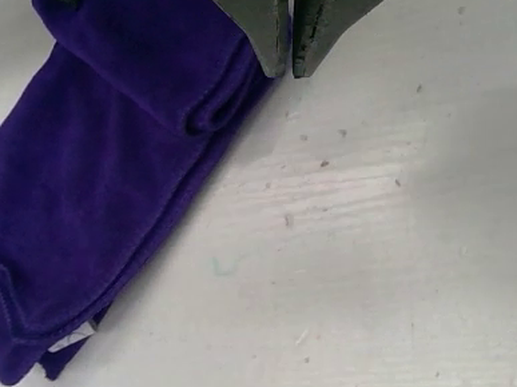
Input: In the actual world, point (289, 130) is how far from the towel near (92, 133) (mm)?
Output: 108 mm
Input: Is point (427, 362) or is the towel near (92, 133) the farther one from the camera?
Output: The towel near (92, 133)
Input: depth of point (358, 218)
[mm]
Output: 212 mm
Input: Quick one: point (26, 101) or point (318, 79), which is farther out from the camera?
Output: Point (26, 101)
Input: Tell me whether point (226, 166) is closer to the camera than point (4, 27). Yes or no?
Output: Yes
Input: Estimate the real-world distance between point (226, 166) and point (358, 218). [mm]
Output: 70 mm
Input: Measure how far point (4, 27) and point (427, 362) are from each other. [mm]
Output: 352 mm
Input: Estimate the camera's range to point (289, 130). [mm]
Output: 236 mm
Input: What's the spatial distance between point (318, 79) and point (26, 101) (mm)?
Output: 171 mm
